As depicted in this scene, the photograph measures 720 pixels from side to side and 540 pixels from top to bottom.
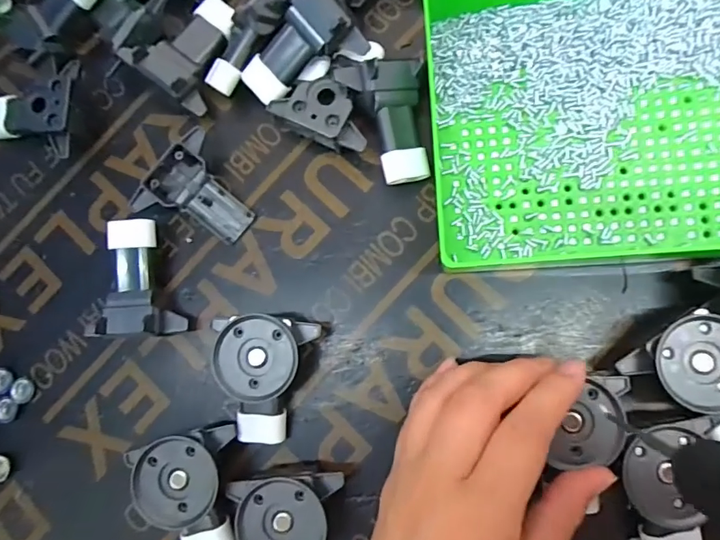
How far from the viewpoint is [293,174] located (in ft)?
0.871

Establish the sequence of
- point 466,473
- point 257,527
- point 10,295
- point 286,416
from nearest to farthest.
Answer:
point 466,473 → point 257,527 → point 286,416 → point 10,295

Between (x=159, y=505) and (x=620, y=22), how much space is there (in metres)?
0.334

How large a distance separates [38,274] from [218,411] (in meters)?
0.138

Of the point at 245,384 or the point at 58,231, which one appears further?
the point at 58,231

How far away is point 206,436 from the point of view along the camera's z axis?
229 mm

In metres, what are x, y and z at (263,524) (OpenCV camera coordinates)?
(-0.045, 0.119, 0.215)

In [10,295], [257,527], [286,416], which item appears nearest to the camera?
[257,527]

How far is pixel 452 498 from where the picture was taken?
17.1 centimetres

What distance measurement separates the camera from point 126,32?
266mm

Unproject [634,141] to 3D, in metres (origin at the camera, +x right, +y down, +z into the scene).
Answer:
(0.140, -0.066, 0.233)

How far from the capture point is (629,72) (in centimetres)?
23.5

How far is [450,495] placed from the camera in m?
0.172

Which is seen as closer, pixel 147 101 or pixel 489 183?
pixel 489 183

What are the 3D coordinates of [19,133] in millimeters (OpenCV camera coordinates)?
(-208, -84, 279)

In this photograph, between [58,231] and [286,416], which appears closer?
[286,416]

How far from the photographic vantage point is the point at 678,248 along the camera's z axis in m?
0.225

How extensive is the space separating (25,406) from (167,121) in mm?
185

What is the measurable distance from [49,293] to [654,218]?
1.103ft

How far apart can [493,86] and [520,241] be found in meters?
0.085

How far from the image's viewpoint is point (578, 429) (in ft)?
0.682

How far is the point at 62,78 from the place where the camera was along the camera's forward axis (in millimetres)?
265
